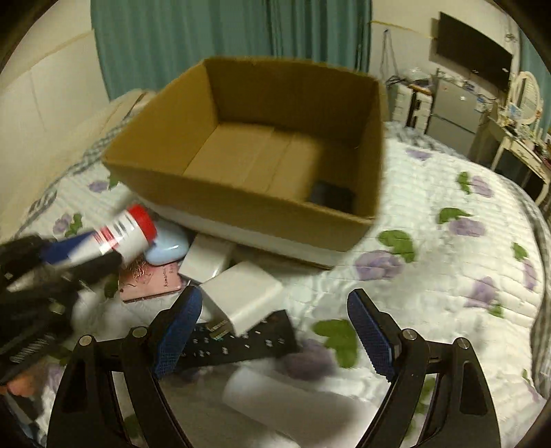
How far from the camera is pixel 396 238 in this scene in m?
0.18

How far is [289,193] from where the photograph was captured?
0.744 ft

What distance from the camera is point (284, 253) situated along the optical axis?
0.557 ft

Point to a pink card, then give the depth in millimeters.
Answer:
[152, 283], 168 millimeters

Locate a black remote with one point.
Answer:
[241, 345]

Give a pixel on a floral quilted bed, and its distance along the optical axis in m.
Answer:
[448, 276], 0.124 m

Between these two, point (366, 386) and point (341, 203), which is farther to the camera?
point (341, 203)

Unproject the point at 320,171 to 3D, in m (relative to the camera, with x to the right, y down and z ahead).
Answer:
(0.052, -0.070, 0.237)

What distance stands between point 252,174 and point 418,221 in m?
0.20

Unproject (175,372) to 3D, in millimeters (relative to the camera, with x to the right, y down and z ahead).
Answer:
(-81, 115, 132)

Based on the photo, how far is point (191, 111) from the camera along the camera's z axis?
22.0cm

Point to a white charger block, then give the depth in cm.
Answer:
[245,296], 14.9 cm

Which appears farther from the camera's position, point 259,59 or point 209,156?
point 209,156

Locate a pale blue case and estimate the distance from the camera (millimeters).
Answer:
(169, 246), 180 millimeters

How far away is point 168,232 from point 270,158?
0.15 m

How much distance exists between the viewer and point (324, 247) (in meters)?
0.14

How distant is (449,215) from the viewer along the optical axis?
18.0 centimetres

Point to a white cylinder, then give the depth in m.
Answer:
(296,400), 0.093 m

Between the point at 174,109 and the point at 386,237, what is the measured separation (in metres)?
0.27

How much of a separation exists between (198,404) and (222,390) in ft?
0.08

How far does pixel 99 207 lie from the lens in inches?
8.51

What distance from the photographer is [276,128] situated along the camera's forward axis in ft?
0.90
